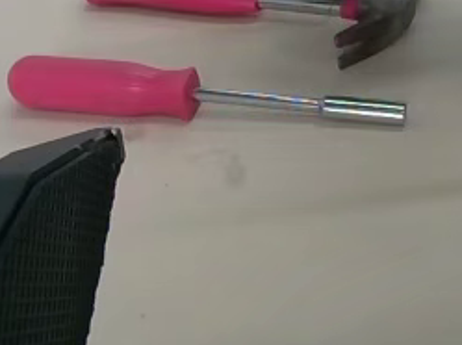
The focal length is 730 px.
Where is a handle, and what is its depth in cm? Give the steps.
Location: (47, 84)
Edges: (101, 113), (105, 61)
Size in the image = sqrt((105 - 101)^2 + (113 - 61)^2) = 52 px
True size: about 2.2 cm
Distance from the camera = focal length * true size / size in the image = 730 * 2.2 / 52 = 30.9 cm
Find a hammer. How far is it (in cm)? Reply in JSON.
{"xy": [381, 13], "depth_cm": 32.7}
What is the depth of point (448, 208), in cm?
24.8
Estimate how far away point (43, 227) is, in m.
0.074
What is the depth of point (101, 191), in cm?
9.3
